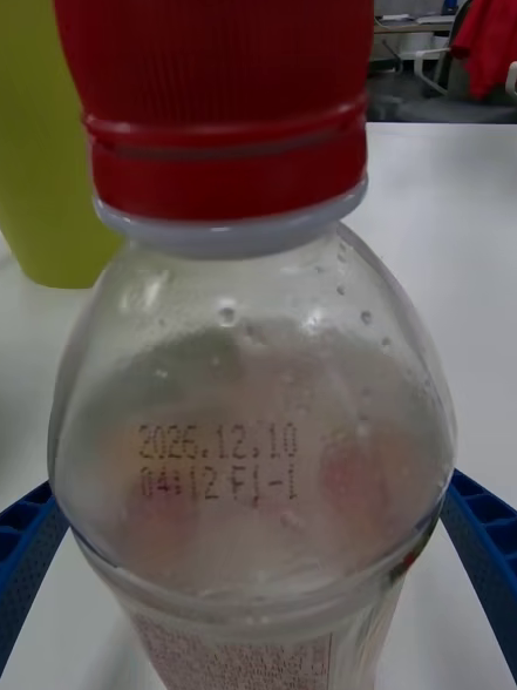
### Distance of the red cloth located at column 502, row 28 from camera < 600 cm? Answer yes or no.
Yes.

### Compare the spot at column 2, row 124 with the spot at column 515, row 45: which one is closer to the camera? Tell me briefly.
Should be the spot at column 2, row 124.

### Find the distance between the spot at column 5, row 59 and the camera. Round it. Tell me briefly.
It's roughly 28 cm from the lens.

